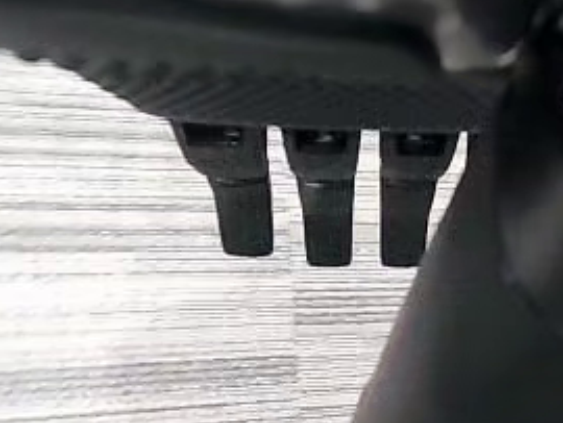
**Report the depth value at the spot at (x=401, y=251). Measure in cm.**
approximately 14.5 centimetres

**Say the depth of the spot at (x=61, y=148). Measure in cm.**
approximately 66.9 centimetres

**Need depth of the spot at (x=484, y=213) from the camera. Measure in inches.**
approximately 2.4 inches

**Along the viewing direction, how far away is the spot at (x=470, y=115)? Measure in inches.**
approximately 2.8 inches

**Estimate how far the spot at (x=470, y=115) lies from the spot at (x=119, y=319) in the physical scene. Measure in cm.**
approximately 57.7 centimetres

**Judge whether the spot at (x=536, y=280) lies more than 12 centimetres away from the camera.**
no

